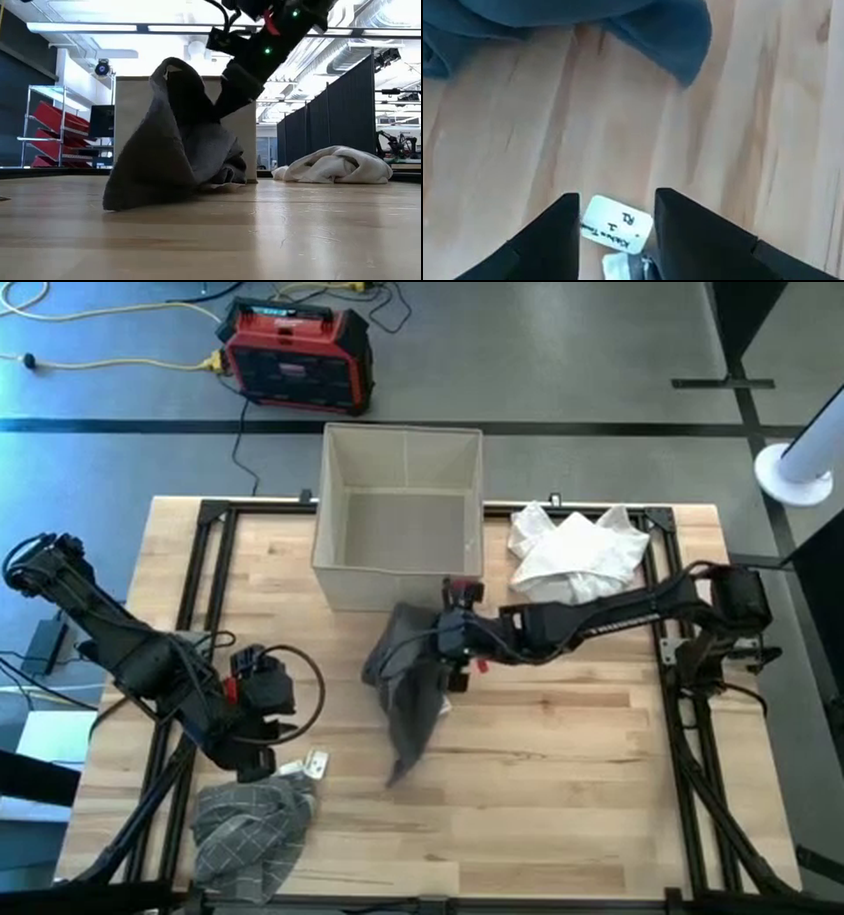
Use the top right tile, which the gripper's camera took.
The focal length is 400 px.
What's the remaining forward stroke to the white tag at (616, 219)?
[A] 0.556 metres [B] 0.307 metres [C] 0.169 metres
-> C
